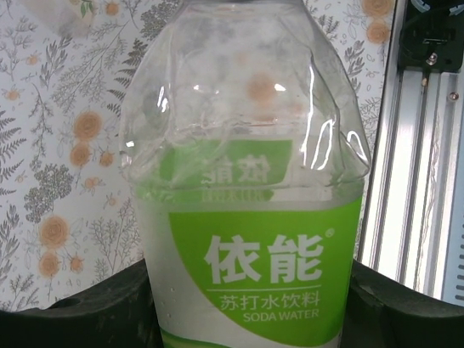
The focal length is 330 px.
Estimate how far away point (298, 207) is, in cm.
6.8
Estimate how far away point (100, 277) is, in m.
0.411
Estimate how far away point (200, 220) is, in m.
0.070
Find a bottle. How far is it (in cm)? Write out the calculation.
Pixel: (246, 156)
Edges: (135, 198), (360, 198)
Size in the image = 360 - 135 = 225 px
Physical size ~ 5.1 cm
Depth = focal length * physical size / size in the image = 330 * 5.1 / 225 = 7.5 cm
